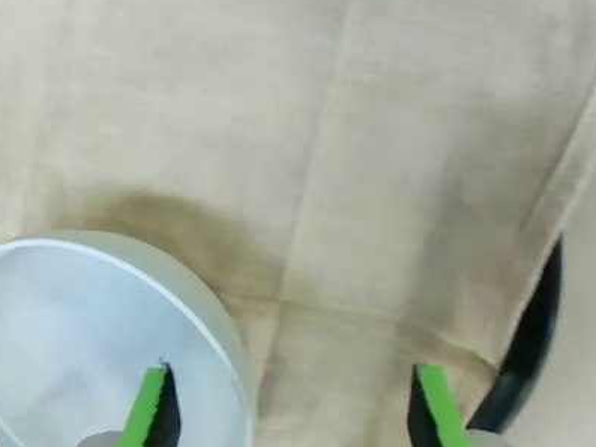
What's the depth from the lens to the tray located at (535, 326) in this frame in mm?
157
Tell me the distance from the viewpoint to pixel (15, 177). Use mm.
195
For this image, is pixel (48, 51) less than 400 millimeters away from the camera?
yes
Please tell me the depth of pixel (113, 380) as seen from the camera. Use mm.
179
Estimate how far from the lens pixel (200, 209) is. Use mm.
188
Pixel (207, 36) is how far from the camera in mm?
169
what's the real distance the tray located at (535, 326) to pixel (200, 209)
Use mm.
118
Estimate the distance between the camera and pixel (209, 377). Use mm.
166
